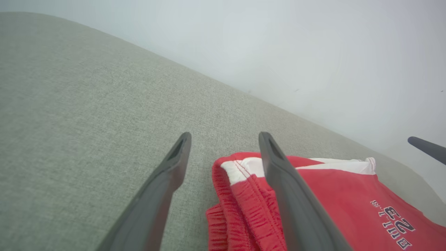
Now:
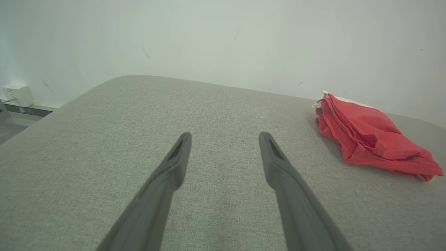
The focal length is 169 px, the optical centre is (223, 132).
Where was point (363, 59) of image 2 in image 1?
[378, 86]
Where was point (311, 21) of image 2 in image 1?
[342, 12]
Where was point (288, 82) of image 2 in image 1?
[282, 86]
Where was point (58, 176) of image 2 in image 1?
out of view
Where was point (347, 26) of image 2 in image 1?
[380, 38]
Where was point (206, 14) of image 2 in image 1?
out of view
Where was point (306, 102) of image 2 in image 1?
[302, 135]
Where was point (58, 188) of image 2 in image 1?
out of view
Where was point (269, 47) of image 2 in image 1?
[275, 29]
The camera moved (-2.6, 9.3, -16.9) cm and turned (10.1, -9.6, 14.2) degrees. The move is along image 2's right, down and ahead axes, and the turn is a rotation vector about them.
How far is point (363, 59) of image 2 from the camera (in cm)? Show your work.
Same point in image 1: (378, 86)
Lens distortion: too large to triangulate
Estimated depth ~ 57.7 cm
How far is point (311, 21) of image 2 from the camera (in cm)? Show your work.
Same point in image 1: (342, 12)
Lens distortion: too large to triangulate
Estimated depth ~ 52.5 cm
